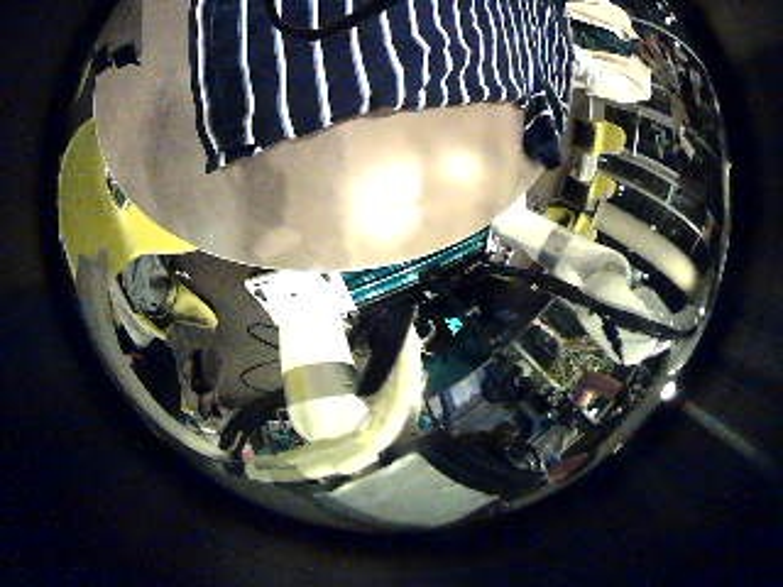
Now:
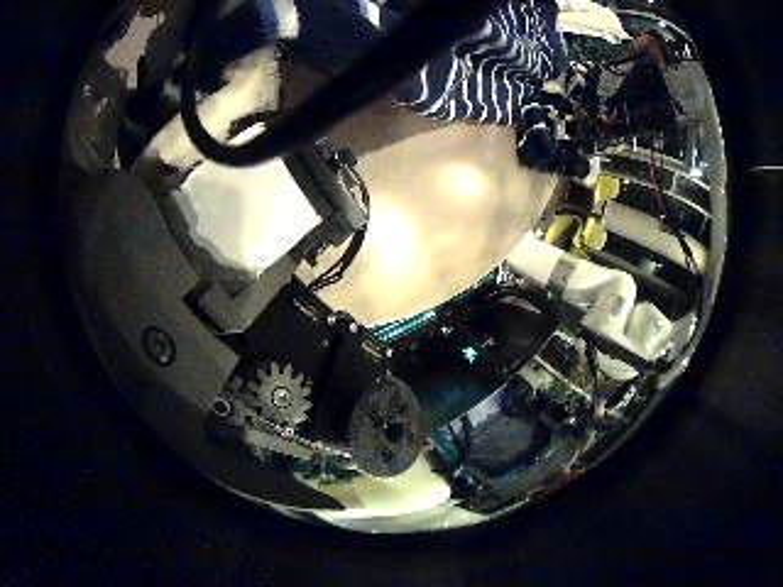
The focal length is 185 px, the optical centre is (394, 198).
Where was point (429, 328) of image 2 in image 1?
[411, 294]
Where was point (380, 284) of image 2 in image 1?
[357, 214]
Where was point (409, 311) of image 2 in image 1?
[389, 257]
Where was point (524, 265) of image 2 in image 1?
[515, 235]
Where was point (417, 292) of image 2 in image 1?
[398, 233]
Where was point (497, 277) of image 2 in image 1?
[486, 247]
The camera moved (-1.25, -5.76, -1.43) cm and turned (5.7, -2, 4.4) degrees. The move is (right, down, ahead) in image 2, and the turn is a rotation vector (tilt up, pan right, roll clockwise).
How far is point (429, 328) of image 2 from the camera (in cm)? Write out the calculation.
Same point in image 1: (411, 294)
Lens distortion: too large to triangulate
Estimated depth ≈ 34.4 cm
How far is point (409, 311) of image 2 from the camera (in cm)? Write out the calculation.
Same point in image 1: (389, 257)
Lens distortion: too large to triangulate
Estimated depth ≈ 21.8 cm
